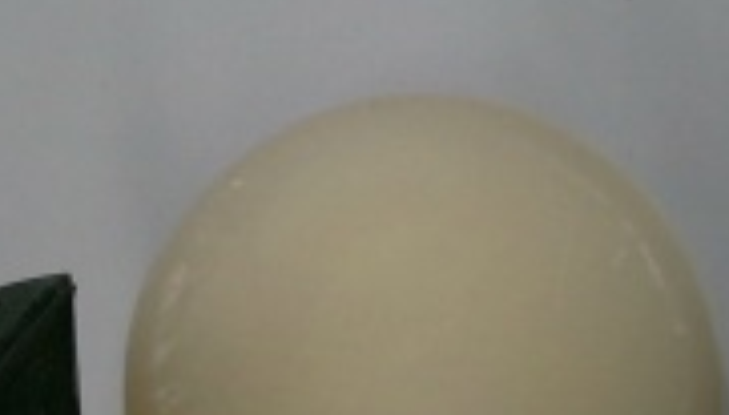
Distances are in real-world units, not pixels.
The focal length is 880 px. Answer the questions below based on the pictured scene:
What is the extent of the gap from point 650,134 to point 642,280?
46mm

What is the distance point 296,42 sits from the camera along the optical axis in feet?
0.444

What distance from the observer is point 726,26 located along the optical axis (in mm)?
134

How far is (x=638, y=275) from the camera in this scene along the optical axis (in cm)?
9.0

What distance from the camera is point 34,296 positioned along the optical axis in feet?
0.284

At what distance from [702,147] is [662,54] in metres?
0.015

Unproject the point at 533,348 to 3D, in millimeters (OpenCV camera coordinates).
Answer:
(17, 14, 86)

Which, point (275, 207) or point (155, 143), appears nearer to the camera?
point (275, 207)

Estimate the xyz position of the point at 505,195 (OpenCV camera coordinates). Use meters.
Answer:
(0.014, -0.001, 0.092)

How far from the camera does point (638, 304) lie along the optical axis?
0.291 feet

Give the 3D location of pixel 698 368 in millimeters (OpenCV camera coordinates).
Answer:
(34, 17, 90)

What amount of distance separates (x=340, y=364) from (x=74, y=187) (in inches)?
2.49

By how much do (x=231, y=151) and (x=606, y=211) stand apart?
0.061 m

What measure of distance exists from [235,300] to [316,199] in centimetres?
1.4

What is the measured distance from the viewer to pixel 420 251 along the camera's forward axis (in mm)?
90

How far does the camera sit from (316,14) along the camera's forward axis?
0.136 meters

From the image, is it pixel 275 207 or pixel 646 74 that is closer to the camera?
pixel 275 207

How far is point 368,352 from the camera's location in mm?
87

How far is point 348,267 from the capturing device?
0.295 feet

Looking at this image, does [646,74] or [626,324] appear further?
[646,74]
